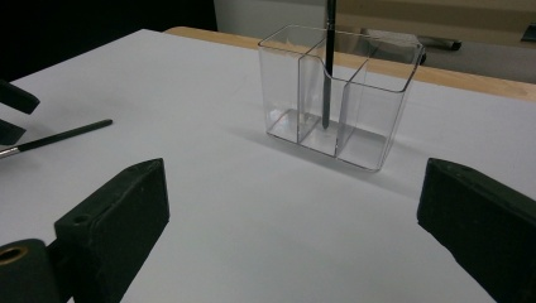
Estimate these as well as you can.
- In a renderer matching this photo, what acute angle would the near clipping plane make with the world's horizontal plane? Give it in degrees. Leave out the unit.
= 48
